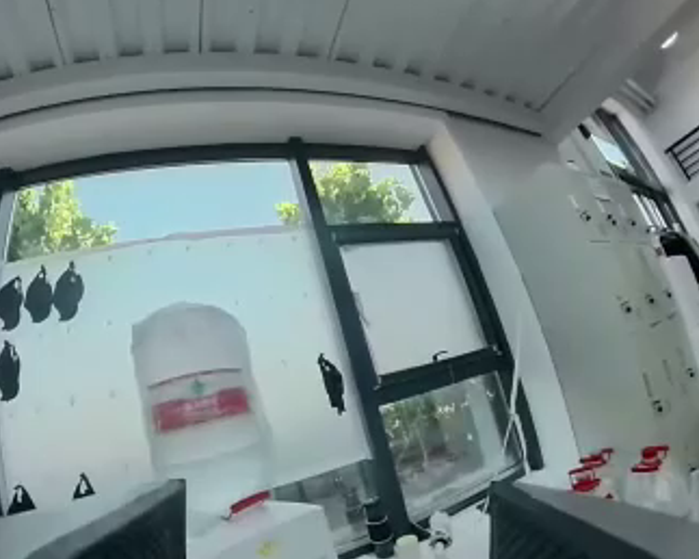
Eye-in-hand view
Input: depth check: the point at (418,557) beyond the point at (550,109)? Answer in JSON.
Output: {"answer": false}
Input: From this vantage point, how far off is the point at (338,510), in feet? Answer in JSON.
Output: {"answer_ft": 4.0}
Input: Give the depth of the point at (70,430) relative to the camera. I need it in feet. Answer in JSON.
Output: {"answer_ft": 3.4}
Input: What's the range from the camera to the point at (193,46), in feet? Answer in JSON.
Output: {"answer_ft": 5.0}
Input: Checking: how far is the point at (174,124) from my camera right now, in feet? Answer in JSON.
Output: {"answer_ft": 5.3}
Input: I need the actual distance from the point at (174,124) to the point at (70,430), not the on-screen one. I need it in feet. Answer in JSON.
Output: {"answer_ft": 5.2}
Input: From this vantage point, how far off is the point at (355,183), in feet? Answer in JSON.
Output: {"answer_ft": 6.8}
